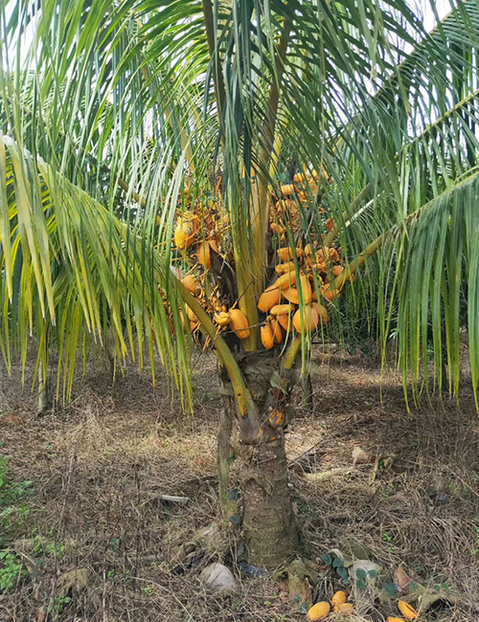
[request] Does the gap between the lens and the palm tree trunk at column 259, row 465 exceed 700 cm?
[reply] No
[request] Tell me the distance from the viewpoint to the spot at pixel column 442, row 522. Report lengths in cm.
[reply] 431.3 cm
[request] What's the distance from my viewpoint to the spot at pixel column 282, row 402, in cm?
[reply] 390.0 cm
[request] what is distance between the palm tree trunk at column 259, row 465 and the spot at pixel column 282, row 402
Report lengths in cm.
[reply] 38.0 cm
